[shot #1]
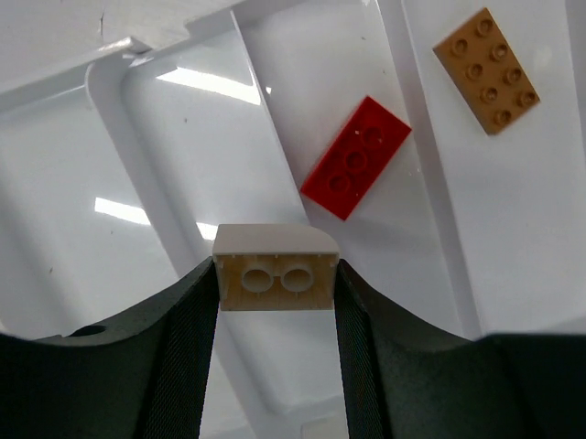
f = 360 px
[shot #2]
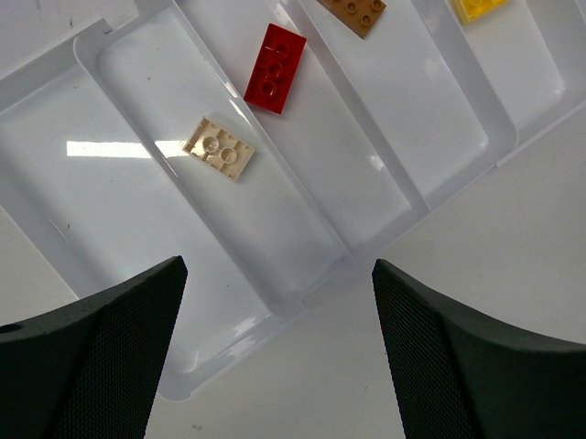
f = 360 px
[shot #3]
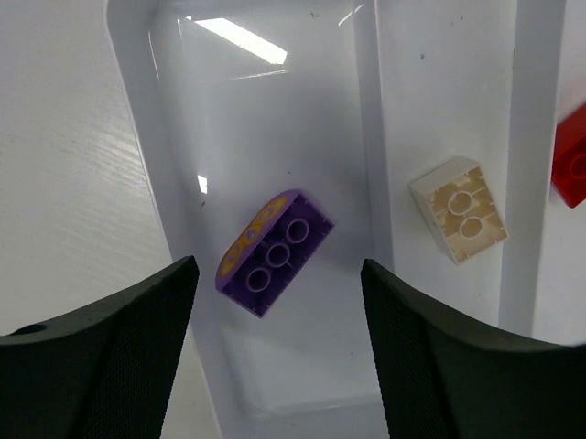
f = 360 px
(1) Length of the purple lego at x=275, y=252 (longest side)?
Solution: 62 mm
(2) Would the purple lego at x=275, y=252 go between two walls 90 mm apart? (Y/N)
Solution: Y
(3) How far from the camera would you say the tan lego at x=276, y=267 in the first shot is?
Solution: 136 mm
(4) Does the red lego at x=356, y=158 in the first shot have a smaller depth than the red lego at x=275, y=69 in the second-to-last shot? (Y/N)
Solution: Y
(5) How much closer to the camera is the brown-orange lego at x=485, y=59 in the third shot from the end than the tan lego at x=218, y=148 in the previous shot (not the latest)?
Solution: 87 mm
